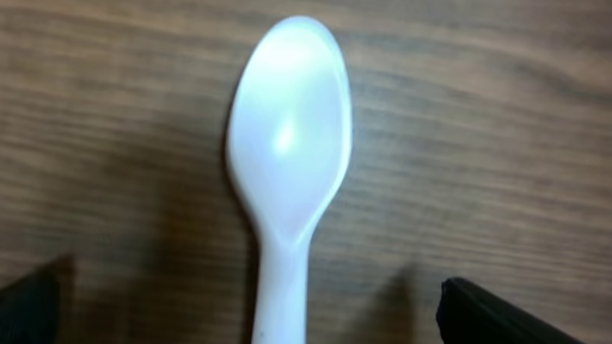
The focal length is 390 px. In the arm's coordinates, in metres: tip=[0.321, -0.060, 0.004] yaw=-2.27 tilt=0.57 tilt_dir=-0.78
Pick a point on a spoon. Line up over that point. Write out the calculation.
Spoon: pixel (289, 129)
Going straight down, the gripper lands at: (246, 280)
Error right in the picture ≈ 0.011 m
Error up in the picture ≈ 0.042 m
Picture right, in the arm's axes = (cos(yaw), sin(yaw)) = (cos(-2.27), sin(-2.27)) = (-0.644, -0.765)
Picture up, in the arm's axes = (-sin(yaw), cos(yaw)) = (0.765, -0.644)
Move = error right · picture right + error up · picture up = 0.011 · (-0.644, -0.765) + 0.042 · (0.765, -0.644) = (0.025, -0.035) m
Goal = tip + move = (0.321, -0.060) + (0.025, -0.035) = (0.346, -0.095) m
Distance to move = √(0.025² + (-0.035)²) = 0.043 m
Lined up to begin with (within 0.02 m)? 0.043 ≥ 0.02, so no
